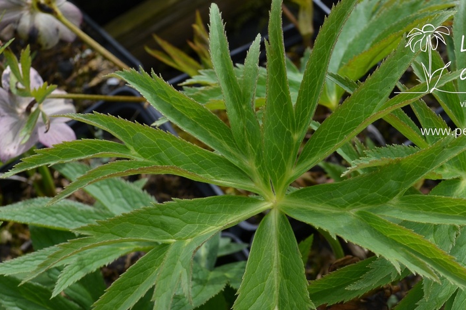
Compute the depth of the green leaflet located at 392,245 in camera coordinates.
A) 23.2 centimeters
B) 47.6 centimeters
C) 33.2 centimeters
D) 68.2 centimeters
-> C)
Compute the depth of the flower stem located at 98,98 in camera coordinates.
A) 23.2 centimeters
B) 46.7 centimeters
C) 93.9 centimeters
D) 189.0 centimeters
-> B)
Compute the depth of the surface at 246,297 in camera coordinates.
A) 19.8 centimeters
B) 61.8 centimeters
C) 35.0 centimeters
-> C)
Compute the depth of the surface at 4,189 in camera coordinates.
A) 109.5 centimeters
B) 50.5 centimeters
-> B)
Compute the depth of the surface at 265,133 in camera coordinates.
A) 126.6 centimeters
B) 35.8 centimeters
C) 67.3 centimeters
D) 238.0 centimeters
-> B)
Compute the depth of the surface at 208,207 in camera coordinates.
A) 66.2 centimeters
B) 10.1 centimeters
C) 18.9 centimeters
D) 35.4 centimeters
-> D)
